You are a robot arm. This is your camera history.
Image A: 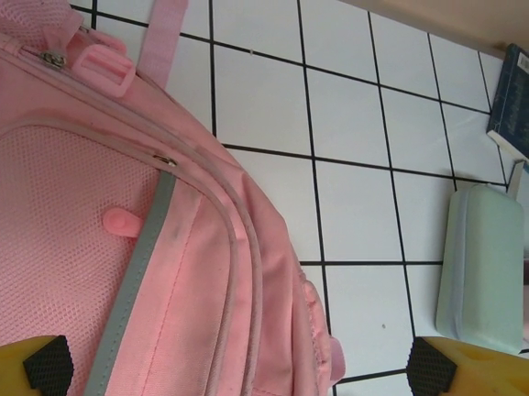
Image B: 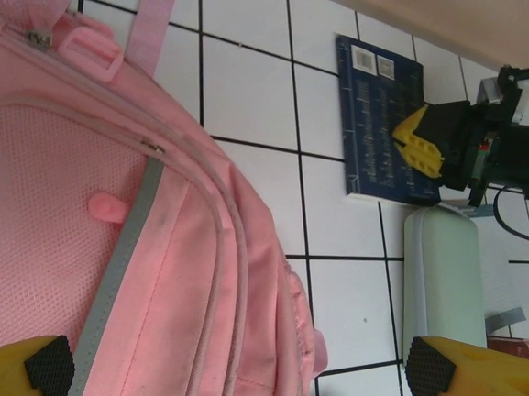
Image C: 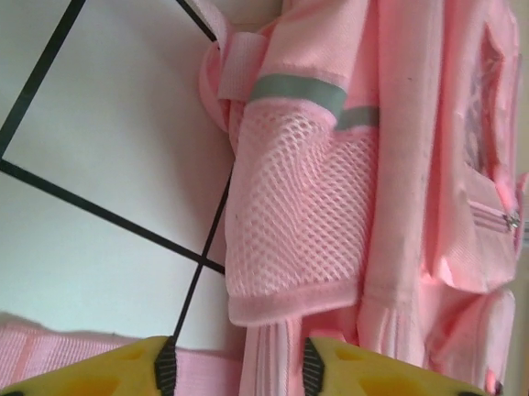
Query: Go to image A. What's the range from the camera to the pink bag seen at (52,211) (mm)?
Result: around 179 millimetres
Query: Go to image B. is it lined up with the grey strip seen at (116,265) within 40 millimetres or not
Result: no
